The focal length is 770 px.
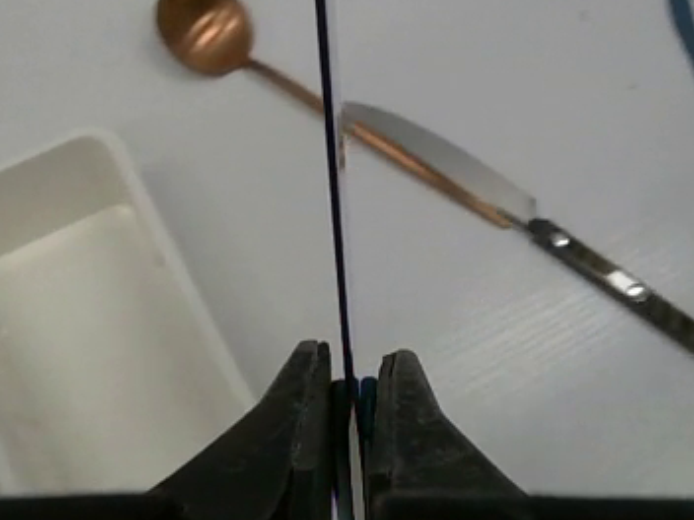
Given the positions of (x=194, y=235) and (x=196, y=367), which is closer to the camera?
(x=196, y=367)

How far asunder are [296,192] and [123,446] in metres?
0.15

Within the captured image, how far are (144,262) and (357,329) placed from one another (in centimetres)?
10.6

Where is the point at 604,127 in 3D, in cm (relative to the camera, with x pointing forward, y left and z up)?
(40.8, -13.8, 7.1)

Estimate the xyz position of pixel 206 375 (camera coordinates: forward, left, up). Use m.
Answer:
(0.357, 0.064, -0.053)

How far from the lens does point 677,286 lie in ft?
1.25

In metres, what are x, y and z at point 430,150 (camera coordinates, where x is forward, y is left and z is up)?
(0.397, -0.043, 0.056)

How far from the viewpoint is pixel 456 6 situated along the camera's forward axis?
42.9cm

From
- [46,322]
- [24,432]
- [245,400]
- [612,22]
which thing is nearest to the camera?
[245,400]

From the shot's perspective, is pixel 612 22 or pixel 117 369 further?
pixel 612 22

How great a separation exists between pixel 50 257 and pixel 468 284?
0.658 ft

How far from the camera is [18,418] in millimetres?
339

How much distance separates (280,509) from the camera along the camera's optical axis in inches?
2.85

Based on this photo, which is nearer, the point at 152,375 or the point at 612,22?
the point at 152,375

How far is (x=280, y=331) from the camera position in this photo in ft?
1.21

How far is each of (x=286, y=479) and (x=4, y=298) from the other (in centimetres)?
32.1

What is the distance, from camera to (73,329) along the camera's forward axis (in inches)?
14.27

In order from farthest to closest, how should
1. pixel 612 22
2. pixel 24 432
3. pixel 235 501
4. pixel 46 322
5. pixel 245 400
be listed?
pixel 612 22, pixel 46 322, pixel 24 432, pixel 245 400, pixel 235 501

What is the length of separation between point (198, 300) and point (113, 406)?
7.9 centimetres

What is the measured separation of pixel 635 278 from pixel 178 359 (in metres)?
0.23

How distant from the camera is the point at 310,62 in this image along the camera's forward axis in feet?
1.36

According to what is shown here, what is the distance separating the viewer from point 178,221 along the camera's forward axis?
1.264 ft

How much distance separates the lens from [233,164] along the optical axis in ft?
1.30
